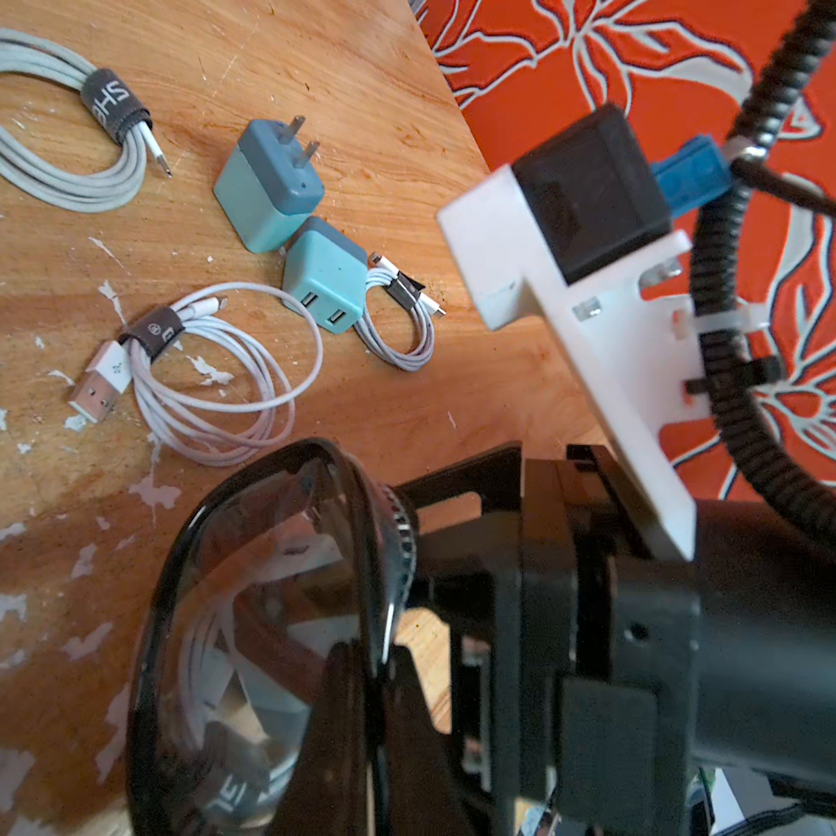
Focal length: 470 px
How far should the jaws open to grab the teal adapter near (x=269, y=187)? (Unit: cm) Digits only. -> 5.0
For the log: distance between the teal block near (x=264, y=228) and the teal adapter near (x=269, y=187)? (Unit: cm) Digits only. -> 2.0
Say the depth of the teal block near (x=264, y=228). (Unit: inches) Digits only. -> 9.2
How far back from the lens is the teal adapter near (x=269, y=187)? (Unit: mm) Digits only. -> 220
